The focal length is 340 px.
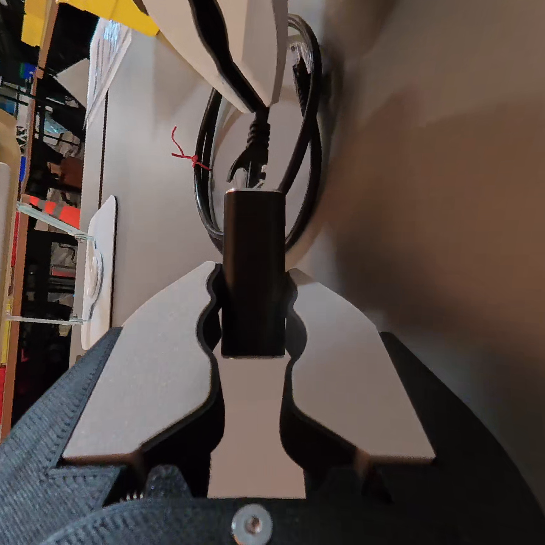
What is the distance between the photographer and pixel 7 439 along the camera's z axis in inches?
2.43

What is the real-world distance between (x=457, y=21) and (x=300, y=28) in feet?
0.29

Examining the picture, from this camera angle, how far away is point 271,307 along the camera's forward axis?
11.2cm

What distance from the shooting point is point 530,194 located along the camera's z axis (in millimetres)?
114

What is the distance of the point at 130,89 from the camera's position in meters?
0.49

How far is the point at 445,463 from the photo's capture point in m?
0.06

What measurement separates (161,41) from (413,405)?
0.48m

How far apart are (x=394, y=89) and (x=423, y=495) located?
15.8cm

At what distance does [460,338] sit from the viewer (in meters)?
0.12

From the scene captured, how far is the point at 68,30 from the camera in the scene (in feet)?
6.97

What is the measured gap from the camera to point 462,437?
65 mm

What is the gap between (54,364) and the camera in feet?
6.53

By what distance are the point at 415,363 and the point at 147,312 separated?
73 millimetres

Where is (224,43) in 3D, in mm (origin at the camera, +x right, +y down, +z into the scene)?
(-20, -91, 143)

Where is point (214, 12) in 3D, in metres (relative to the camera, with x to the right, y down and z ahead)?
(-0.023, -0.101, 0.141)

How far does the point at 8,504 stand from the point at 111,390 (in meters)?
0.03

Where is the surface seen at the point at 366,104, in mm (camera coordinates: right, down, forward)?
(44, -78, 169)
